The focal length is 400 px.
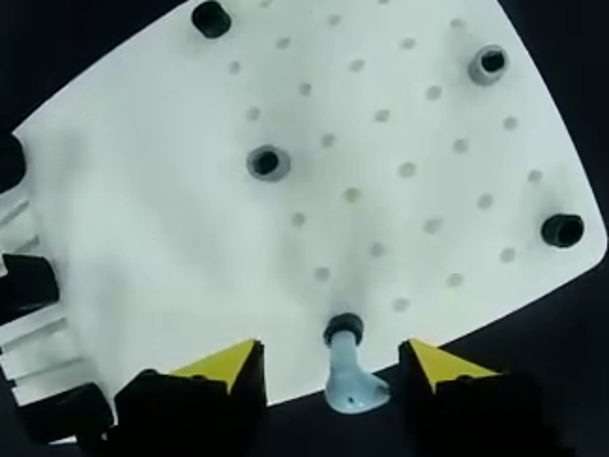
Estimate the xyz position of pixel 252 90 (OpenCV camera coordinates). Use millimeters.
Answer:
(-19, -48, 134)

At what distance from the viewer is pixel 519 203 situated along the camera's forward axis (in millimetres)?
119

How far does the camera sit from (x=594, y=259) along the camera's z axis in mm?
114

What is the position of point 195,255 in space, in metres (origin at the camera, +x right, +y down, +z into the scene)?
(-0.040, 0.010, 0.141)

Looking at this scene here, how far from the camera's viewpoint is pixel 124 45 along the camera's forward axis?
0.144 meters

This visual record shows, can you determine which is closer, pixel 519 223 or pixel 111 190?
pixel 519 223

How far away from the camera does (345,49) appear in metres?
0.127

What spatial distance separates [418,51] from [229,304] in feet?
0.365

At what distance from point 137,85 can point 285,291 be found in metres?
0.100

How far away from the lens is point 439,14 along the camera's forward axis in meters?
0.120

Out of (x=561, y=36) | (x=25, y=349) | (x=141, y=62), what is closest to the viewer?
(x=561, y=36)

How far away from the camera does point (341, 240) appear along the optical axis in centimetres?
13.1

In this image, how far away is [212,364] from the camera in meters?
0.094

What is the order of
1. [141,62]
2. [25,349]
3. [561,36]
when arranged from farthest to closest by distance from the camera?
1. [25,349]
2. [141,62]
3. [561,36]

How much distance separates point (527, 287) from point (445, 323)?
0.032 meters

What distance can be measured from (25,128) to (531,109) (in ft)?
0.728

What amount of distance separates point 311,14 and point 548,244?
0.117 meters

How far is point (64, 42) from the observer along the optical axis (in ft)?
0.523

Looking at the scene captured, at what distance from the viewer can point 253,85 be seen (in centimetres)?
13.4

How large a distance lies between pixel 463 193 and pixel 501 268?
0.029m

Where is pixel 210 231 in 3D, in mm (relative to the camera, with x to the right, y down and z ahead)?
(-34, 1, 140)

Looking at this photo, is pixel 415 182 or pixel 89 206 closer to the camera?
pixel 415 182
